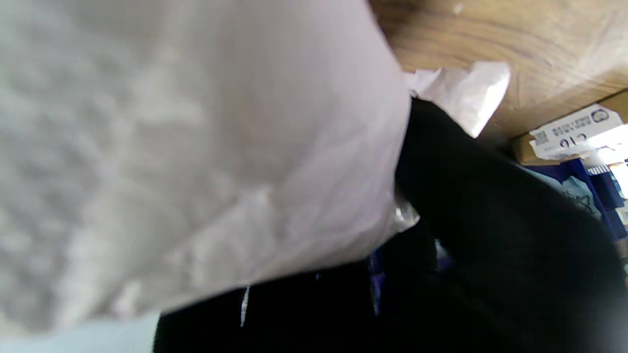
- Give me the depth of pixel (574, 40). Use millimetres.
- The camera is 141 mm from pixel (574, 40).
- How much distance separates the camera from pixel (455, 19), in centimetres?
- Looks like 11.0 cm.
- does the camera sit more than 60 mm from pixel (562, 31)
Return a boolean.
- true
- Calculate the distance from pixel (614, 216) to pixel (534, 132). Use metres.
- They're about 0.216 m apart.
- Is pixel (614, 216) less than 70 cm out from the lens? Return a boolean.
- true
